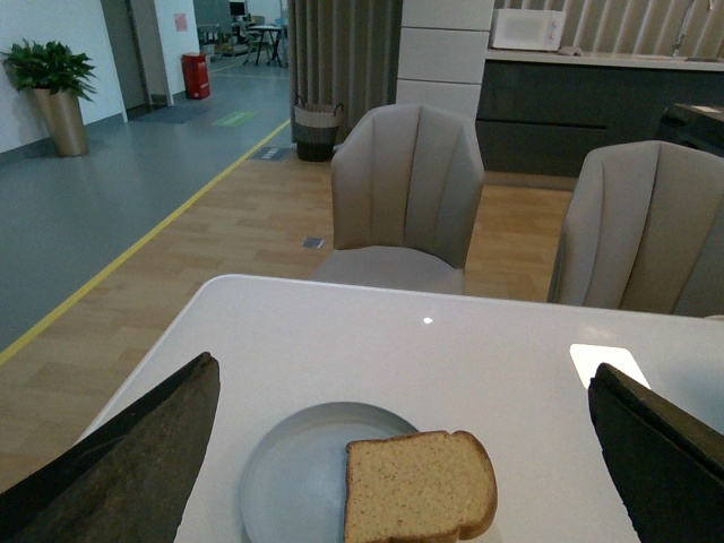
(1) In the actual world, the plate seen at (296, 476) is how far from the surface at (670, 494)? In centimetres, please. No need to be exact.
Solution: 43cm
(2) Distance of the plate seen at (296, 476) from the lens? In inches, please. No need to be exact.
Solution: 18in
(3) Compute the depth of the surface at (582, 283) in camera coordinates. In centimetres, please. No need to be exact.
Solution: 111cm
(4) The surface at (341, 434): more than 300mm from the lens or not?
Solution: Yes
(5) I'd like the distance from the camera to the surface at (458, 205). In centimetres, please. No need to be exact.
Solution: 125cm
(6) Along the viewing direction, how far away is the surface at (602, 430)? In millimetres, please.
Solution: 96mm
